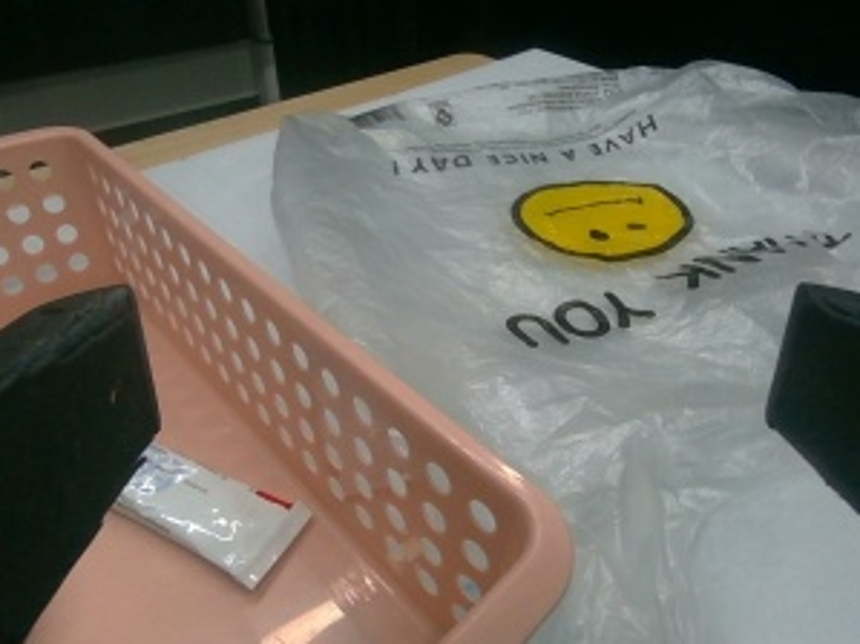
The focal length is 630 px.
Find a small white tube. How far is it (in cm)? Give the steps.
Position in the image: (214, 510)
Opposite edges: (188, 550), (230, 478)
Span in pixels = √((230 - 188)² + (550 - 478)²) = 83 px
True span ≈ 2.7 cm
Depth = focal length × true span / span in pixels = 630 × 2.7 / 83 = 20.5 cm
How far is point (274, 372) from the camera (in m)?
0.207
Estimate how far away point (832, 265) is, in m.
0.358
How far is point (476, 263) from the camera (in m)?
0.350
